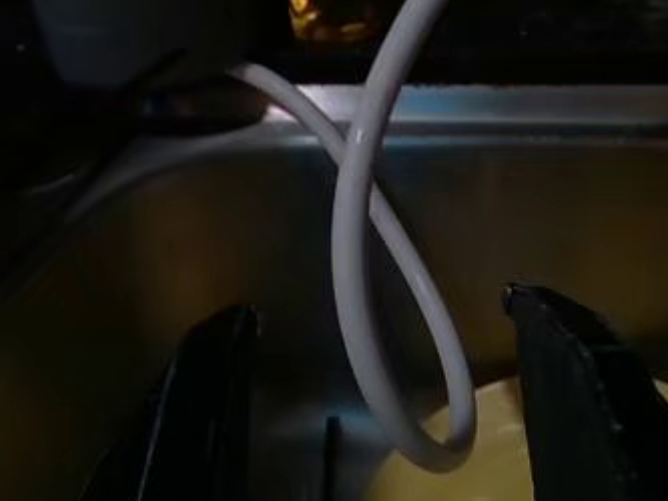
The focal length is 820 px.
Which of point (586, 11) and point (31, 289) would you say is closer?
point (31, 289)

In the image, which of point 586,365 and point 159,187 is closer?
point 586,365

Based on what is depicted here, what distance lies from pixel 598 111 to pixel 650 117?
2.1 cm

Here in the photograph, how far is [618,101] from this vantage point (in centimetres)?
34.4

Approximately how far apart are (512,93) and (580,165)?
0.145 ft

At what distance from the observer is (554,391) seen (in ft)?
0.306

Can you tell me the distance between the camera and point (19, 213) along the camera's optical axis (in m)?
0.321

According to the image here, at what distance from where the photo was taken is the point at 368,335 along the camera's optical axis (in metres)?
0.242

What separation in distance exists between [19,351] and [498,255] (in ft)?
0.698

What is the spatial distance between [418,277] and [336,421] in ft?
0.411

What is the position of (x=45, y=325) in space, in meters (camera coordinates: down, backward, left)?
(0.030, -0.322, 0.115)

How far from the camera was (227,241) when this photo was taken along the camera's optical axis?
388 mm

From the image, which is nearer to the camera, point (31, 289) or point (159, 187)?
point (31, 289)

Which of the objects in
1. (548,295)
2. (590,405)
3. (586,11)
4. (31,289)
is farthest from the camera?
(586,11)

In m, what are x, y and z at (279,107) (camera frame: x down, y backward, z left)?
(-0.068, -0.379, 0.025)

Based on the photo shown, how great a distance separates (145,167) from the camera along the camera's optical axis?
0.372 metres

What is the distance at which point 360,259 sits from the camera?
24.0cm

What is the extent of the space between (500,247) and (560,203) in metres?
0.035

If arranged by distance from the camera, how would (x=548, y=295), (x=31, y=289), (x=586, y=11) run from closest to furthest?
(x=548, y=295) < (x=31, y=289) < (x=586, y=11)

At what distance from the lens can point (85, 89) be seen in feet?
1.232

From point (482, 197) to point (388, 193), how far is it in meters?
0.043

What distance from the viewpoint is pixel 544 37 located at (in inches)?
14.26

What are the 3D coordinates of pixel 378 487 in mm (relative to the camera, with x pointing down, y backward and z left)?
(114, -399, -21)
